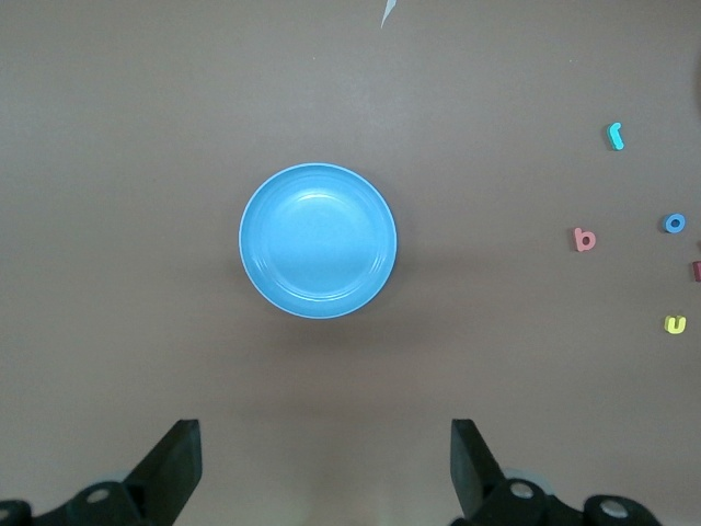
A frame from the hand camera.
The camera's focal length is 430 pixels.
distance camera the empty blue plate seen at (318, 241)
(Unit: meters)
0.55 m or so.
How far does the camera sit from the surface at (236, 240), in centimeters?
I'd say 55 cm.
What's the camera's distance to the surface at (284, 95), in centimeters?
That's 52 cm.
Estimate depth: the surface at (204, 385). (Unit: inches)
Looks like 23 in.
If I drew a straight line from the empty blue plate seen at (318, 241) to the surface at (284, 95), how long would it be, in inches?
Somewhere around 7 in.
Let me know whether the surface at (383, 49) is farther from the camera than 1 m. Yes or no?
no
